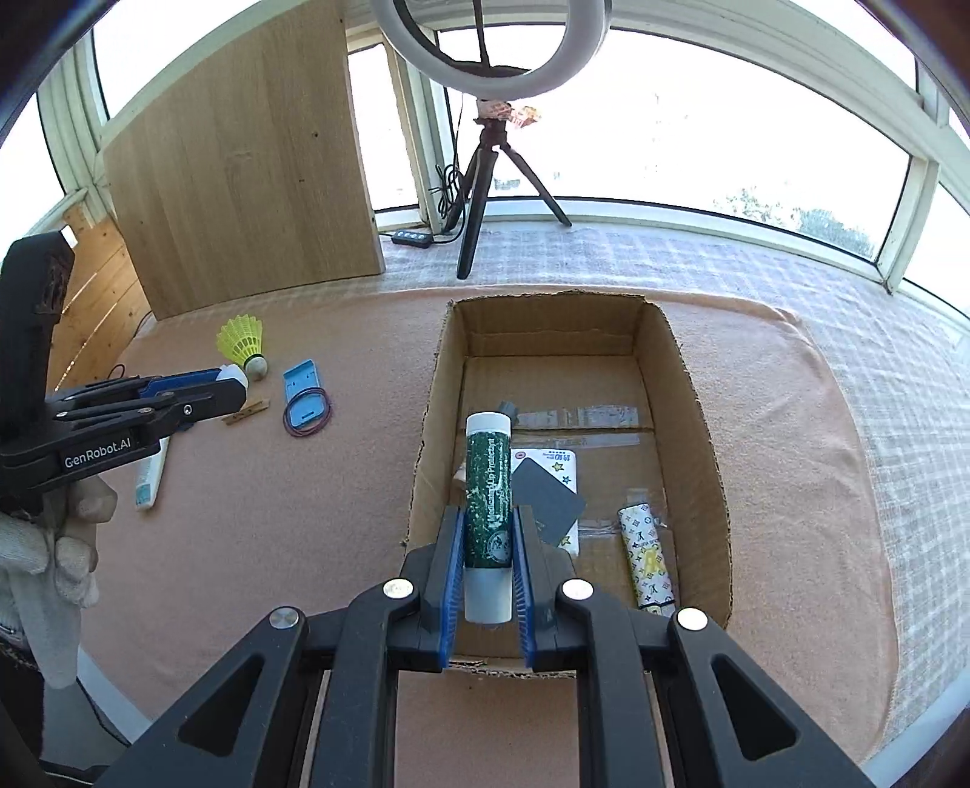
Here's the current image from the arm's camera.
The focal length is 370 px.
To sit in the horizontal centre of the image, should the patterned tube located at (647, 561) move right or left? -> left
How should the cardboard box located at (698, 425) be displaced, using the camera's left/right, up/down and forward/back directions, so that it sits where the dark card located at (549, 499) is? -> left 10cm / down 4cm / forward 1cm
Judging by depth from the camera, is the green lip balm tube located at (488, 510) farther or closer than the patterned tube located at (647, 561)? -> closer
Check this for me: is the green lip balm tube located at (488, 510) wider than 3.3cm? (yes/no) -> no
